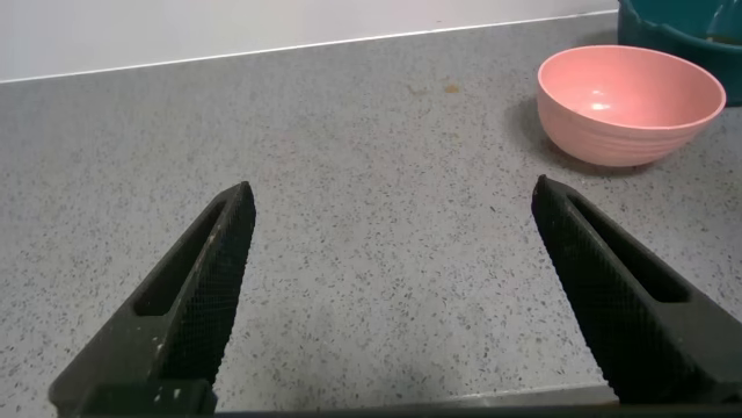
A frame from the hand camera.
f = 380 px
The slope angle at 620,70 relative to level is 70 degrees.
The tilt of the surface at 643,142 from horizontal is 72 degrees.
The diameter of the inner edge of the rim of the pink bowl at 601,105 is 0.14 meters.
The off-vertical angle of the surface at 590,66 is 23 degrees.
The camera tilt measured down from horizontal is 46 degrees.
